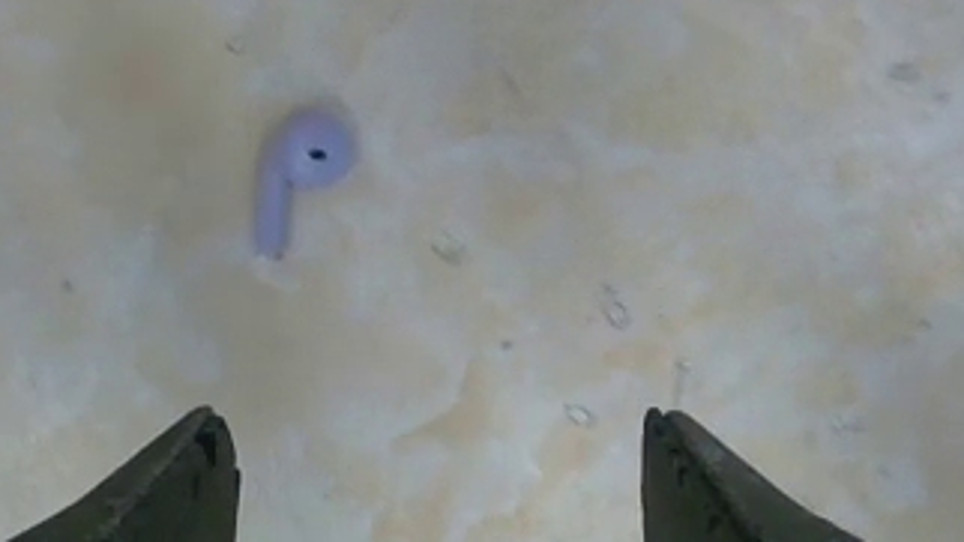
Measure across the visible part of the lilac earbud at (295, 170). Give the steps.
Physical size ~ 2.8 cm
Edges: (255, 219), (339, 117)
Apparent size = sqrt((339 - 255)**2 + (219 - 117)**2) = 132 px
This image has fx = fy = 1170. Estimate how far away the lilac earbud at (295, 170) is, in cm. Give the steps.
Depth = focal length * physical size / apparent size = 1170 * 2.8 / 132 = 24.8 cm
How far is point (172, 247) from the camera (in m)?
0.253
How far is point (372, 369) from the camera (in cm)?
25.8
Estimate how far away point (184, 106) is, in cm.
24.8
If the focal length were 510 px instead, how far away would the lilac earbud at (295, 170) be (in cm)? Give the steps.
Depth = focal length * physical size / apparent size = 510 * 2.8 / 132 = 10.8 cm
